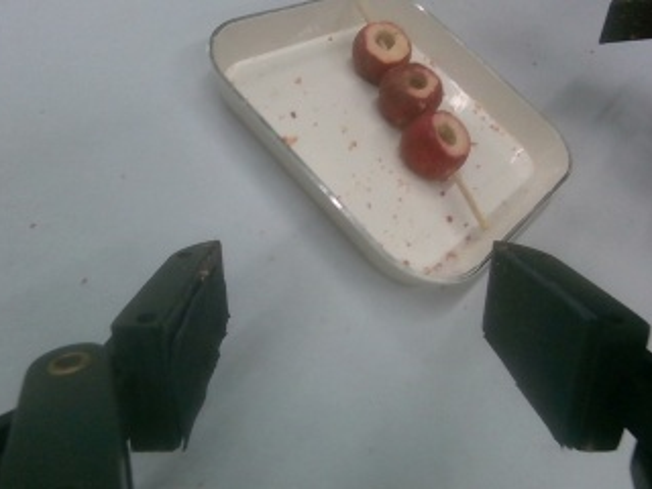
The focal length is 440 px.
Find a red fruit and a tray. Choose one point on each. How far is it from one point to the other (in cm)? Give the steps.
Red fruit: at (382, 43), depth ≈ 22.7 cm
Tray: at (294, 92), depth ≈ 20.9 cm
Gap in the image plane ≈ 5.5 cm
Depth gap = 22.7 − 20.9 = 1.8 cm
Total distance = √(gap in the image plane² + depth gap²) = √(5.5² + 1.8²) = 5.8 cm
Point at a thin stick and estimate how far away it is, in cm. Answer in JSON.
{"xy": [459, 182], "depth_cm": 21.0}
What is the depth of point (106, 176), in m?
0.159
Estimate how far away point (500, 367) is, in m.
0.173
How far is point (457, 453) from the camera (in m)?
0.150
